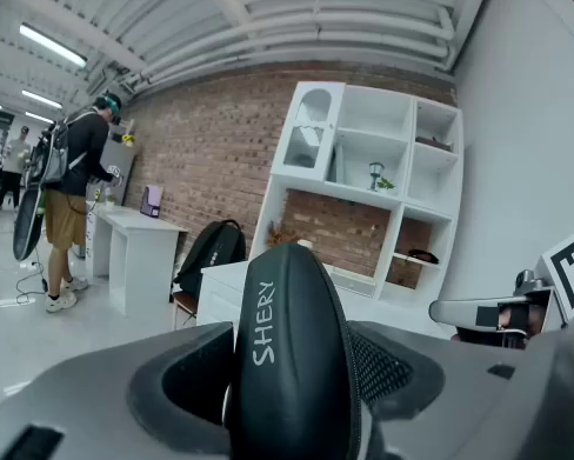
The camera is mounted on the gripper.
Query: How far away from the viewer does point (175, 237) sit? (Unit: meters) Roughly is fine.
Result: Approx. 1.41m.
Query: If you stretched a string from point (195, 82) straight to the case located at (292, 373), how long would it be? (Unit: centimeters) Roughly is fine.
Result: Approx. 269cm.
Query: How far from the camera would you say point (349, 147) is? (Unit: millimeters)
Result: Approx. 1011mm.
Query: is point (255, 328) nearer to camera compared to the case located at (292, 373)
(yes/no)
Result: No.
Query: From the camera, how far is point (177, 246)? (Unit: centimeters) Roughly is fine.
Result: Approx. 151cm.
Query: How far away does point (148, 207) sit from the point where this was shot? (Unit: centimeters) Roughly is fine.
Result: Approx. 161cm.
